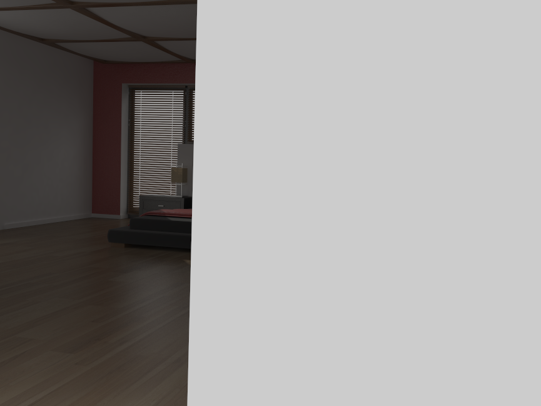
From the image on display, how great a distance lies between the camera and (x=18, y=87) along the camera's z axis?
23.6 ft

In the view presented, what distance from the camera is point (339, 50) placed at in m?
1.37

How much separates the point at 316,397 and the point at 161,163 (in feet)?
25.1

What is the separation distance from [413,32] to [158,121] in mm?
7714

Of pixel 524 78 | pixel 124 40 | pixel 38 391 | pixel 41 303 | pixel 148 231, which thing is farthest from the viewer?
pixel 124 40

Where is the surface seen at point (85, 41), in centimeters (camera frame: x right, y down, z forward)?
(-227, -198, 691)

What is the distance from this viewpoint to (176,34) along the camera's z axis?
6.16 metres

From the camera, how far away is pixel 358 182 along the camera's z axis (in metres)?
1.38

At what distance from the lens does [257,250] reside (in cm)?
146

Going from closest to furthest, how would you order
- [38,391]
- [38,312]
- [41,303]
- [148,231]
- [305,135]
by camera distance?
[305,135] → [38,391] → [38,312] → [41,303] → [148,231]

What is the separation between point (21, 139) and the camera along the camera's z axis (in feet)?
23.9

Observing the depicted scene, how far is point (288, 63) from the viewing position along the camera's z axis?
1406 mm

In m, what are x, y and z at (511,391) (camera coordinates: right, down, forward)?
(0.58, 0.45, 1.30)

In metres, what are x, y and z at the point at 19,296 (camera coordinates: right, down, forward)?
(-1.68, 0.62, 3.74)

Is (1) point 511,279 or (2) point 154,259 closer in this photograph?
(1) point 511,279

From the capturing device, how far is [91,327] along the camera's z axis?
309 cm

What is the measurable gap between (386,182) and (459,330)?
0.40 meters

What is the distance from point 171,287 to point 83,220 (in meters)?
4.74

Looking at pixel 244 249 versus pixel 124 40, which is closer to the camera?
pixel 244 249

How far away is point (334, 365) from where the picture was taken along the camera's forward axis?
55.8 inches

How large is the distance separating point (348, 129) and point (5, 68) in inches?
266

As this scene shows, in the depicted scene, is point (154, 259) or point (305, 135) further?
point (154, 259)

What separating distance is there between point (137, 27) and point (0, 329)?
392cm
